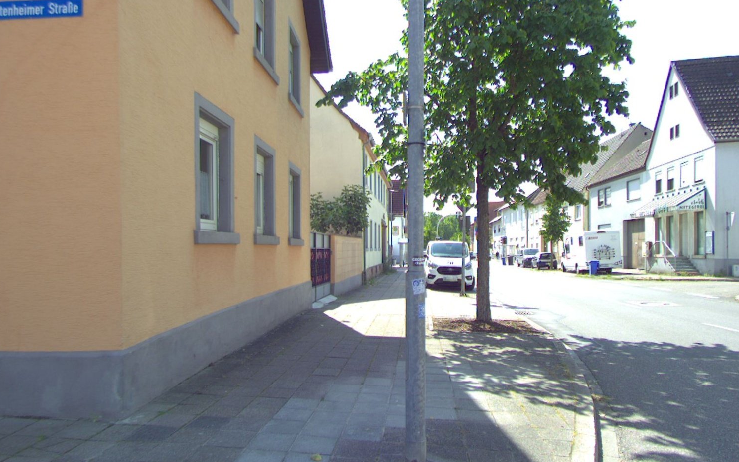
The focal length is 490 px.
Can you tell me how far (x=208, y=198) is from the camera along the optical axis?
6641 millimetres

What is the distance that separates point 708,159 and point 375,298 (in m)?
22.6

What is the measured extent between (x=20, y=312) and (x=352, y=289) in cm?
1418

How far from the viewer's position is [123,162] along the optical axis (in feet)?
13.3

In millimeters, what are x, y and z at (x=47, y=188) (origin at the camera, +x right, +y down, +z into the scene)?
(-2634, -336, 4046)

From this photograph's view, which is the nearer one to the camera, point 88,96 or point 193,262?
point 88,96

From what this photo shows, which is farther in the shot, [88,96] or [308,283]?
[308,283]

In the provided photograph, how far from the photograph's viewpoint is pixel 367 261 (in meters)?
24.2

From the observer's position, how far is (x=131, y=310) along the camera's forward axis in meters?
4.12

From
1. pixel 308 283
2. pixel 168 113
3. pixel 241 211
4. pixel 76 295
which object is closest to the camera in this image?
pixel 76 295

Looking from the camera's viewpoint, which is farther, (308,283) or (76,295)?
(308,283)

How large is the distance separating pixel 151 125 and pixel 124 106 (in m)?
0.47

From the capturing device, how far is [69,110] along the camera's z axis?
4050 millimetres

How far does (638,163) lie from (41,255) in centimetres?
3932

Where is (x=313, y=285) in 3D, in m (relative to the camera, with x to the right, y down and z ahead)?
(-1.40, 1.32, 12.18)

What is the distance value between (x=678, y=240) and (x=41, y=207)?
33685mm

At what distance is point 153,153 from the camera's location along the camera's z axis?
4576 mm

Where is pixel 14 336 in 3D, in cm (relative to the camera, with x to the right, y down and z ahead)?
(-290, 83, 400)

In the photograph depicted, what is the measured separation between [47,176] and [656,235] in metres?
36.5

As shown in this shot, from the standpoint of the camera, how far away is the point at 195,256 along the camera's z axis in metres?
5.49

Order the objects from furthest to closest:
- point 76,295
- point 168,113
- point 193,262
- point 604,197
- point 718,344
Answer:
point 604,197 > point 718,344 > point 193,262 > point 168,113 > point 76,295

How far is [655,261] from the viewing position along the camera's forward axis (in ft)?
109

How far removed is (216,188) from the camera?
21.9ft
